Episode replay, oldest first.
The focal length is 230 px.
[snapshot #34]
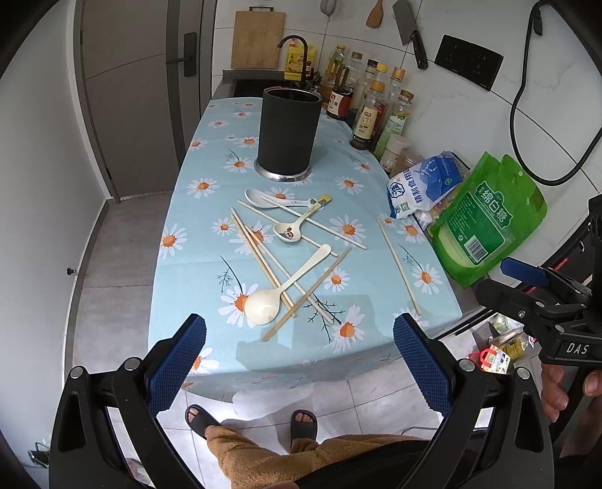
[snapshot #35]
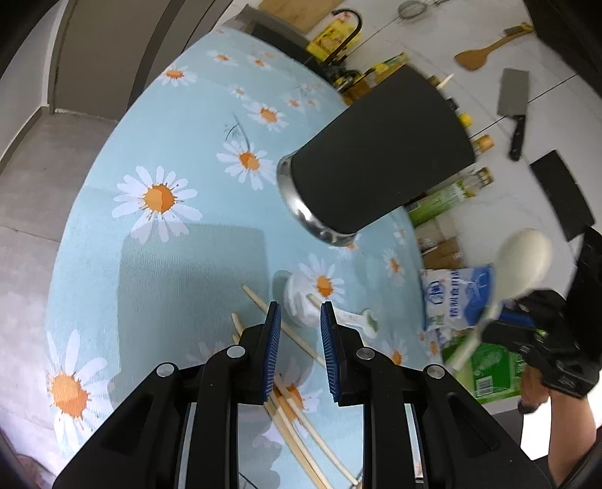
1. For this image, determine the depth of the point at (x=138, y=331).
around 9.4 cm
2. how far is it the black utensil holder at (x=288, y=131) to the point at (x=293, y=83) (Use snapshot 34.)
around 94.4 cm
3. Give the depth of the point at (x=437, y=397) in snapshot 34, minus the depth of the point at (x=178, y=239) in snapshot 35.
-6.9 cm
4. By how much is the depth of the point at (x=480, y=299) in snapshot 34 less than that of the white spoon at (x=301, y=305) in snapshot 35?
4.8 cm
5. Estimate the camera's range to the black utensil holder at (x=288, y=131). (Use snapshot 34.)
around 36.0 cm
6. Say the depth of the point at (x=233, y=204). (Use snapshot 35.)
around 17.1 cm
